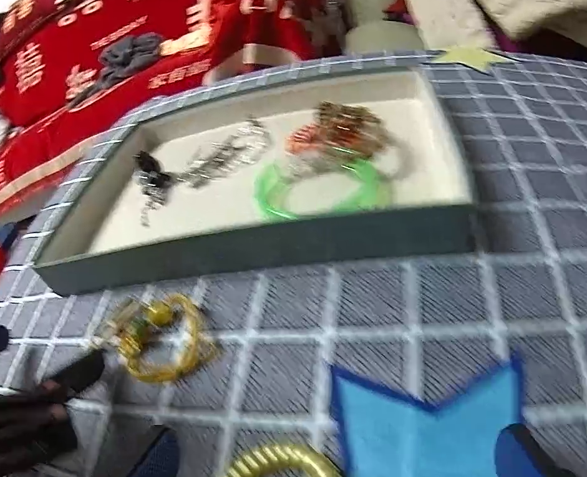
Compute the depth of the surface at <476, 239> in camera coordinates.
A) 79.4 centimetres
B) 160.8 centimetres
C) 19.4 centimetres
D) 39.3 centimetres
C)
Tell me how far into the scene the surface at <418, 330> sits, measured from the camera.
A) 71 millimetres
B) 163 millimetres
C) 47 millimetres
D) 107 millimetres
B)
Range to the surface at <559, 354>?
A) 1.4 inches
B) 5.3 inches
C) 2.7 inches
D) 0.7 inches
B)
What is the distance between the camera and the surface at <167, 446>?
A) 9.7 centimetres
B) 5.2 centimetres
A)
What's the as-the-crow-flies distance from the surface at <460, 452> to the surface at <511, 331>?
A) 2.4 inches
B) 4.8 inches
A)
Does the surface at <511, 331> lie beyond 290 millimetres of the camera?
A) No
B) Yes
A)
